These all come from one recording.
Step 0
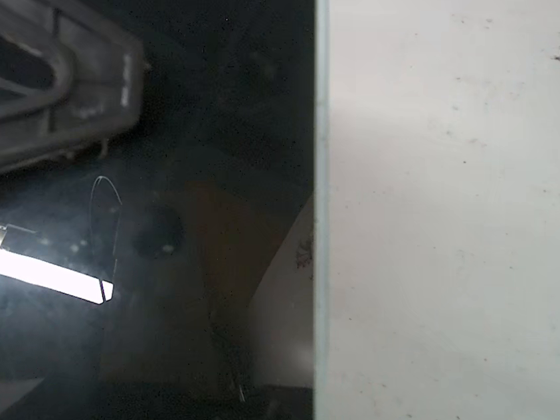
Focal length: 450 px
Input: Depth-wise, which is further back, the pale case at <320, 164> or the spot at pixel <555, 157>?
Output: the spot at pixel <555, 157>
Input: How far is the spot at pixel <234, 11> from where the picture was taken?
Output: about 3.6 in
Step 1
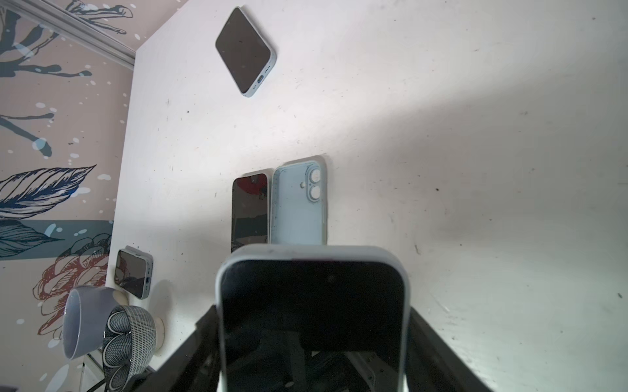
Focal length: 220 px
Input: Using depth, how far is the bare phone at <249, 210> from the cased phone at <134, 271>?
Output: about 13.8 in
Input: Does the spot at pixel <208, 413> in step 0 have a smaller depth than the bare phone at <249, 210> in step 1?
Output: yes
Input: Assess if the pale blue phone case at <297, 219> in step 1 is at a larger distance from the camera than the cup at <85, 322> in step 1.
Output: no
